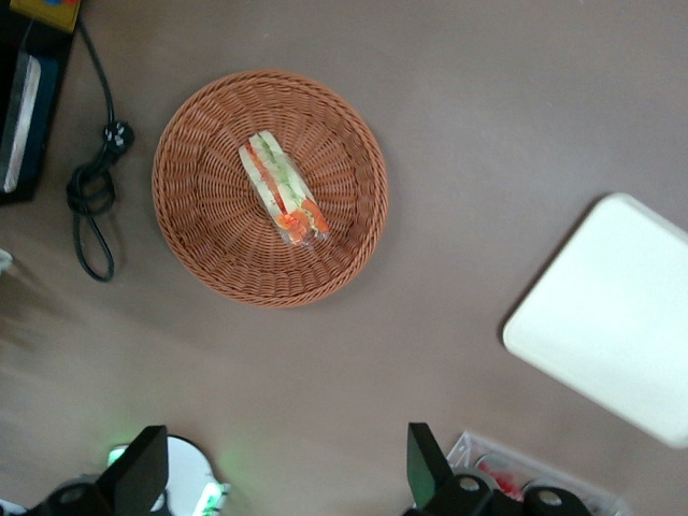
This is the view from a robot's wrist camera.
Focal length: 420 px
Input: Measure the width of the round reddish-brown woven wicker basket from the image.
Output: Roughly 29.0cm
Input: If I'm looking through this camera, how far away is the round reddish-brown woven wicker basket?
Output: Roughly 57.2cm
